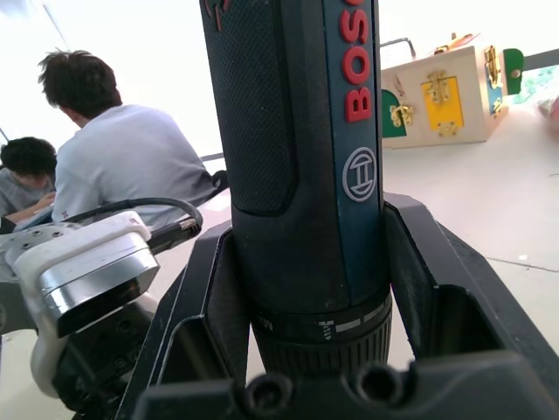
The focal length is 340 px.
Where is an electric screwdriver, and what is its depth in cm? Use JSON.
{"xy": [293, 63], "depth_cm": 5.9}
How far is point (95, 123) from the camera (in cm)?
92.2
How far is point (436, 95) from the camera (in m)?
0.48
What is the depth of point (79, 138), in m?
0.90
